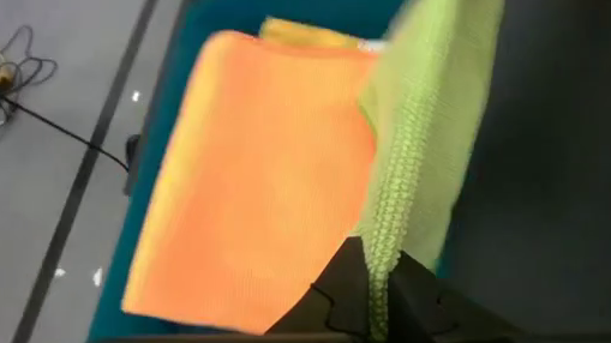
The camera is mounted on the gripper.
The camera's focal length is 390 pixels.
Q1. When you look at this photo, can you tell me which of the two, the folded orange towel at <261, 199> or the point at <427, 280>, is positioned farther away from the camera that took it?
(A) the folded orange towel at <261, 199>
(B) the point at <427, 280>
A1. A

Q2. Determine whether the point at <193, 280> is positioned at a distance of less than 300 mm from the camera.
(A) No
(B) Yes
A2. B

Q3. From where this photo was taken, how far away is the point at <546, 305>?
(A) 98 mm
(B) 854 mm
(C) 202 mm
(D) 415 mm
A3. C

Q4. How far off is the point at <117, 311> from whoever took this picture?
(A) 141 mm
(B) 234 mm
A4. B

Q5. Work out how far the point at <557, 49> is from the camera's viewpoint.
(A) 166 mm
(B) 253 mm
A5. B

